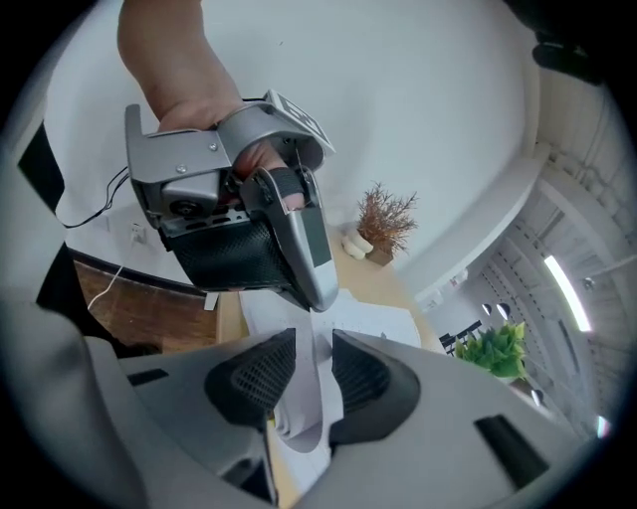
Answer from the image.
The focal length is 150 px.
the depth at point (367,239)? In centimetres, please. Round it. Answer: Around 51 cm.
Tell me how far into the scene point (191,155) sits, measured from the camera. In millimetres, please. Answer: Around 69 mm.
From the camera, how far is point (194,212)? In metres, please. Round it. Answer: Around 0.09 m.
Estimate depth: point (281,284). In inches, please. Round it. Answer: Around 5 in.
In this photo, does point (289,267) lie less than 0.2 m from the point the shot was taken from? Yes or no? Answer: Yes.
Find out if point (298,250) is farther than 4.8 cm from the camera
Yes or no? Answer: Yes.
